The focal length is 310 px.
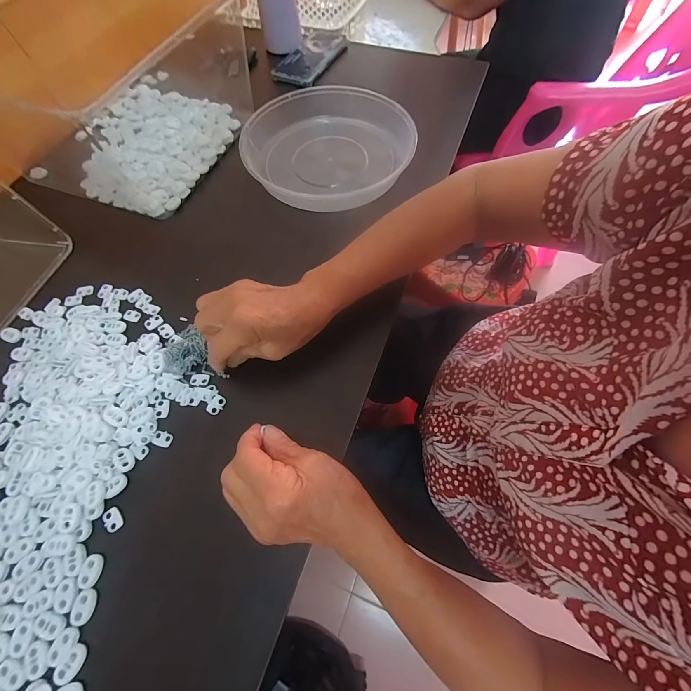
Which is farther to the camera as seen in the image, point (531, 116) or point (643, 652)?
point (531, 116)

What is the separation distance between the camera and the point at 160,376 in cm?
31.7

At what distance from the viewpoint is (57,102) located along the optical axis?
0.49m

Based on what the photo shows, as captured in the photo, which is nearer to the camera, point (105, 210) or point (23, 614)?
point (23, 614)

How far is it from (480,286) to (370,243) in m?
0.53

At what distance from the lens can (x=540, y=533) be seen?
22.6cm

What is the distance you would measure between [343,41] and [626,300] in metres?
0.70

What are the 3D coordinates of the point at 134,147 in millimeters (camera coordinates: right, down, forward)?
(-314, -294, 468)

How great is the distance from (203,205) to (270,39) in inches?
16.70

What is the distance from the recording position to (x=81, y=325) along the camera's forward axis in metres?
0.34

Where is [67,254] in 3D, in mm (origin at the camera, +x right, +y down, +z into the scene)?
(-354, -116, 400)

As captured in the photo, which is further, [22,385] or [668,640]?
[22,385]

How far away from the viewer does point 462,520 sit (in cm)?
34.5

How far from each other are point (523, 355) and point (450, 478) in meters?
0.17

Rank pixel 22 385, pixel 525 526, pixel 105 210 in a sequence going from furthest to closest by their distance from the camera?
pixel 105 210, pixel 22 385, pixel 525 526

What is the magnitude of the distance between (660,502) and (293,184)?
1.548 ft

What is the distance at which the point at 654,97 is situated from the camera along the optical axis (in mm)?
694

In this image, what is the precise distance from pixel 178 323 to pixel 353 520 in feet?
0.90

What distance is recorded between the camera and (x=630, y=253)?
0.18 meters

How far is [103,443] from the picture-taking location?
0.28 meters

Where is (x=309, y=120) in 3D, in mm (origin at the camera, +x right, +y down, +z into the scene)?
(-56, -349, 488)

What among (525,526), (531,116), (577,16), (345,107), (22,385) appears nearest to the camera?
(525,526)

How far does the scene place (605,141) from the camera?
20.6 cm
